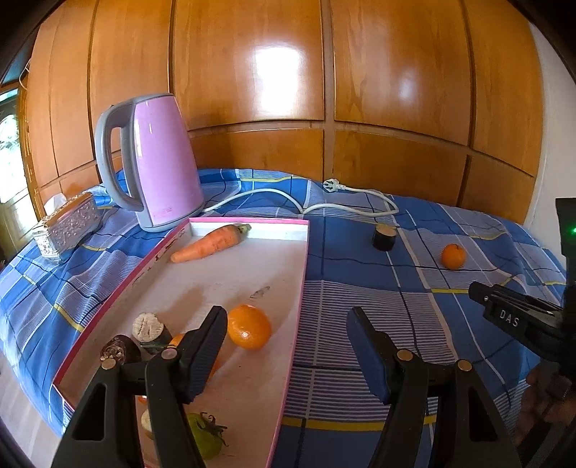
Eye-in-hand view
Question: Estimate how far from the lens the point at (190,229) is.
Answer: 31.7 centimeters

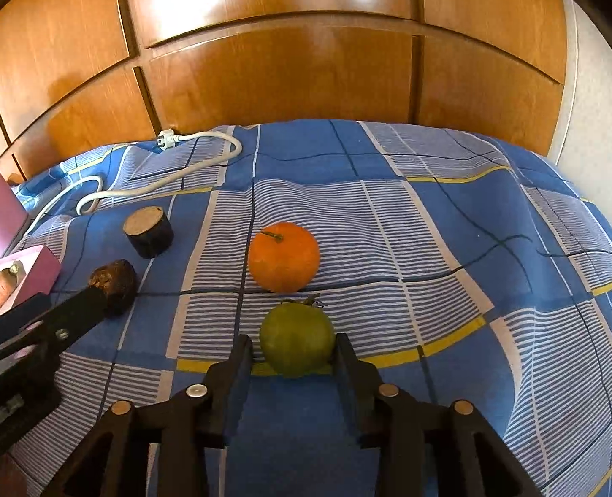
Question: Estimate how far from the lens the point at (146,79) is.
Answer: 26.7 centimeters

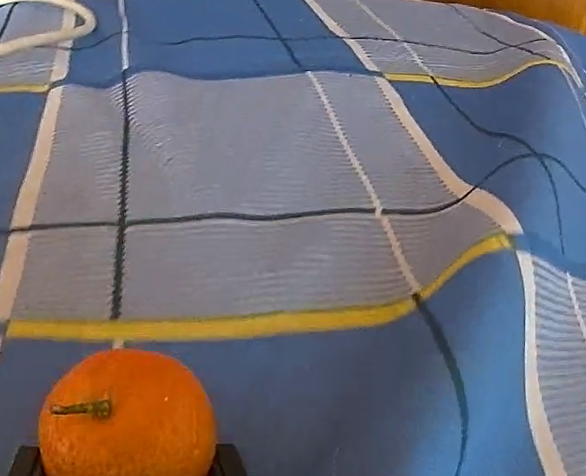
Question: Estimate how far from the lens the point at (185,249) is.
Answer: 17.7 centimeters

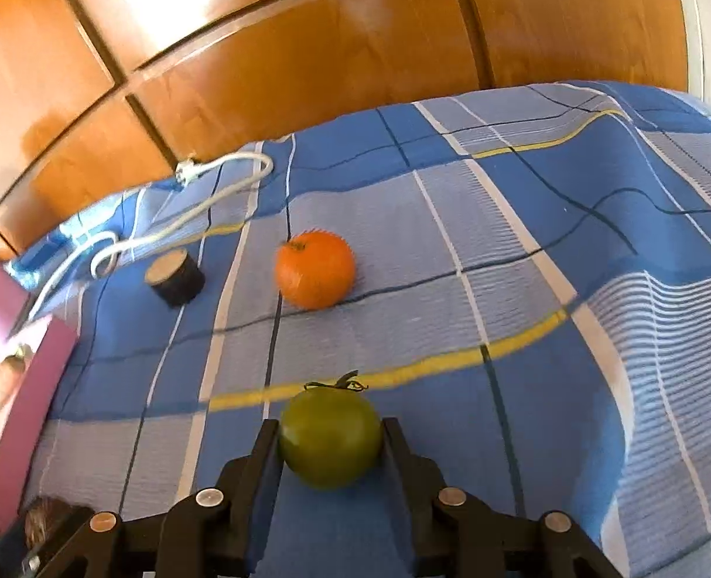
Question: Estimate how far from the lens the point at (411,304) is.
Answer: 16.5 centimeters

